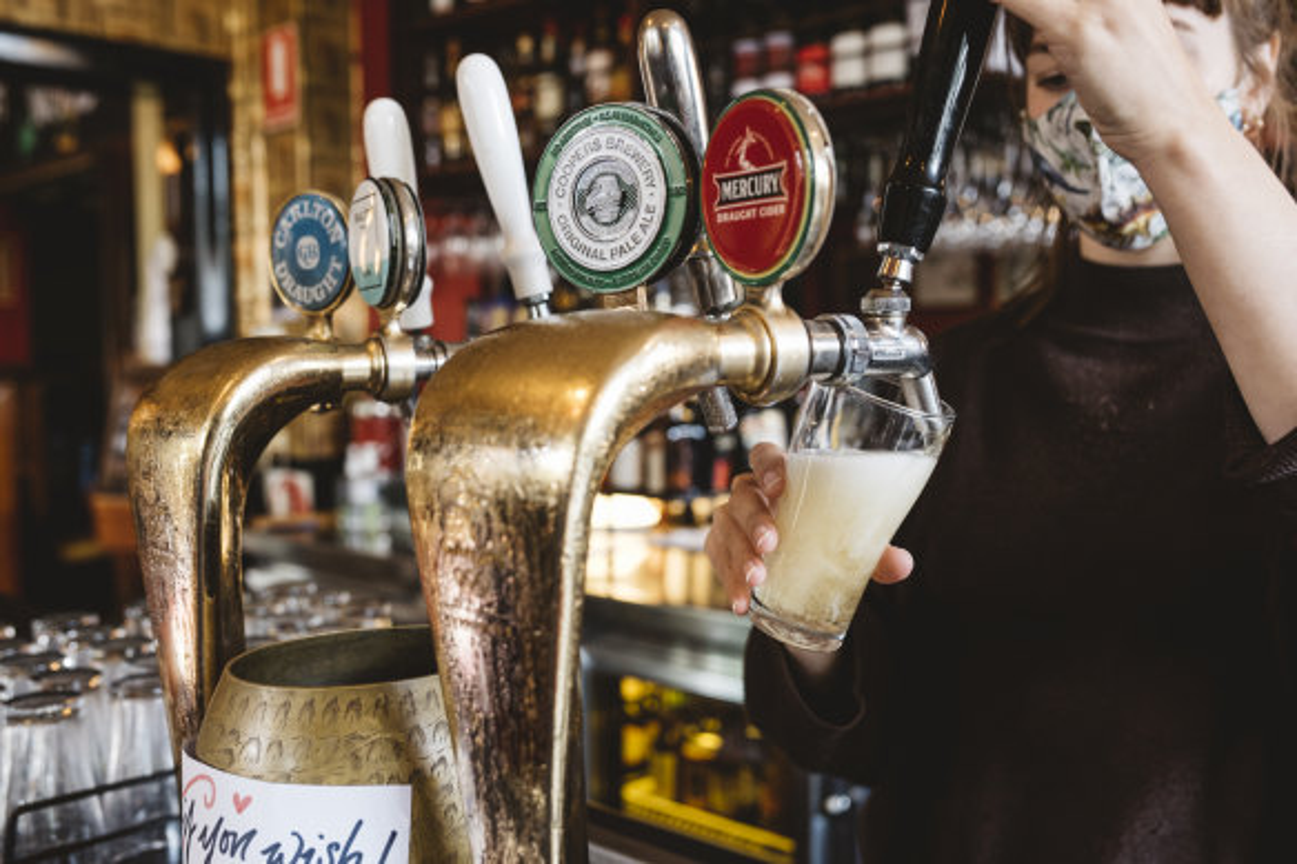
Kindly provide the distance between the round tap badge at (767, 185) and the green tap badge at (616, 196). 8.7 centimetres
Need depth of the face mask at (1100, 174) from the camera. 134.7 centimetres
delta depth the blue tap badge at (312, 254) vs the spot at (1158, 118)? 15.1 centimetres
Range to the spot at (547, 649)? 74.7 centimetres
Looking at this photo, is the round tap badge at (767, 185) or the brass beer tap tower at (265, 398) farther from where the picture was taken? the brass beer tap tower
